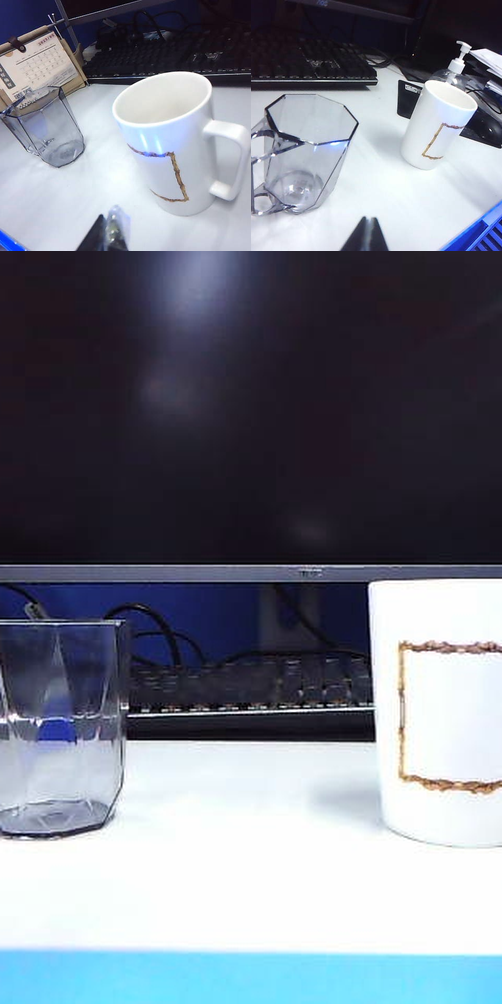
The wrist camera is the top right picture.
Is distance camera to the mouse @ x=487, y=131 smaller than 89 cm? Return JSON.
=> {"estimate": true}
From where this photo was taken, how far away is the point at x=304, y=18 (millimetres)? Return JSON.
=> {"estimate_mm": 553}
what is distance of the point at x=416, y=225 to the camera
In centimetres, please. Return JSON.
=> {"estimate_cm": 28.3}
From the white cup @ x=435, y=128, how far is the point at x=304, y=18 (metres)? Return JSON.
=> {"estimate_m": 0.415}
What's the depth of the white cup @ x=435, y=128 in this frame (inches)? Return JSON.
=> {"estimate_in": 12.8}
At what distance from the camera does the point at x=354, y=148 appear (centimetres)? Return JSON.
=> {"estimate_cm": 36.3}
